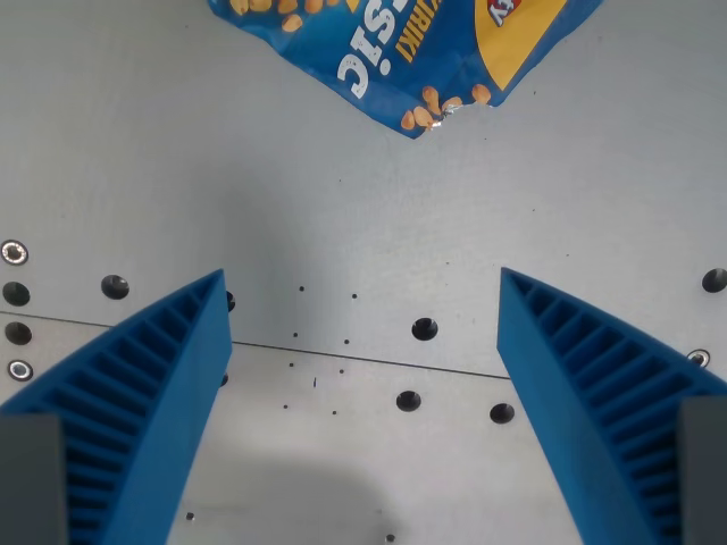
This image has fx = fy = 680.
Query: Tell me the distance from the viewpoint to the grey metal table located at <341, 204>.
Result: approximately 43.9 cm
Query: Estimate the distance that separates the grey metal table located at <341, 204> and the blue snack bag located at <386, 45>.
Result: approximately 10.4 cm
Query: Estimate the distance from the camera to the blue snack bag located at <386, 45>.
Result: approximately 38.0 cm
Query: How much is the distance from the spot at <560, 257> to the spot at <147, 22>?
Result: approximately 29.1 cm
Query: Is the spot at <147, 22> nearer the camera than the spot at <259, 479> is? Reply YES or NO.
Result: YES
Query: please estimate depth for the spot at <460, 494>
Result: approximately 54.1 cm
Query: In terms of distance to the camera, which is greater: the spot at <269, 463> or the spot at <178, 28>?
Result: the spot at <269, 463>
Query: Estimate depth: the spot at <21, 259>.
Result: approximately 45.2 cm
